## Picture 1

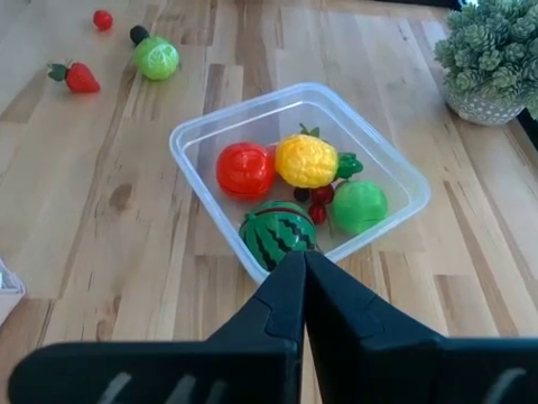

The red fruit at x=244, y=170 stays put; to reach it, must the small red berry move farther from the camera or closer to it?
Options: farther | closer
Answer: closer
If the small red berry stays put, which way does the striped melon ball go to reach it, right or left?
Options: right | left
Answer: left
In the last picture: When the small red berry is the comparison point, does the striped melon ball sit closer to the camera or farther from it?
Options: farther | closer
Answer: closer
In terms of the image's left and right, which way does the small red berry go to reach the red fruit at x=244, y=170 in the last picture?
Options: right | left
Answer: right
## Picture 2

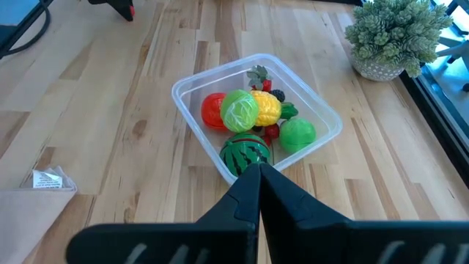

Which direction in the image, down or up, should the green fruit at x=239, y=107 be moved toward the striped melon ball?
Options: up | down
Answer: down
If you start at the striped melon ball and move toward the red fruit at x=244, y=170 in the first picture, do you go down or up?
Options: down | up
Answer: up
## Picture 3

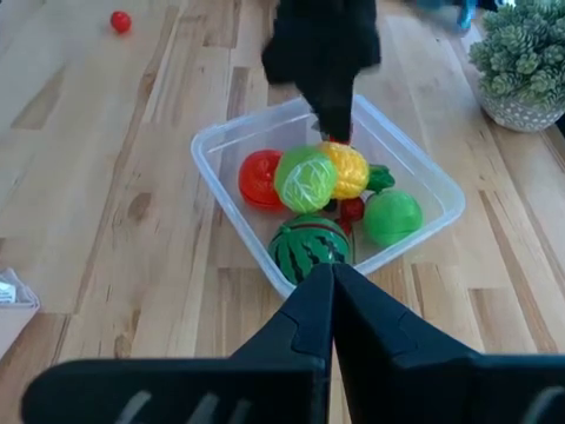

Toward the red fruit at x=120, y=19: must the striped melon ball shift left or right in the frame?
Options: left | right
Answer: left
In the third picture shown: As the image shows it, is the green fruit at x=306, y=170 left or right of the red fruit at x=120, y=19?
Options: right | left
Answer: right
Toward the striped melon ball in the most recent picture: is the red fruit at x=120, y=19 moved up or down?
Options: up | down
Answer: down
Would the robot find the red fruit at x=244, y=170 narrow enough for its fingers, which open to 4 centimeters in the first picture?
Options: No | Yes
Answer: No
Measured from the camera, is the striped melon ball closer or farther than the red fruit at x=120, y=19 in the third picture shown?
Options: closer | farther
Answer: closer
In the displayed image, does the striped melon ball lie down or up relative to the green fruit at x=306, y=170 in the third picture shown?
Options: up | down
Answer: down
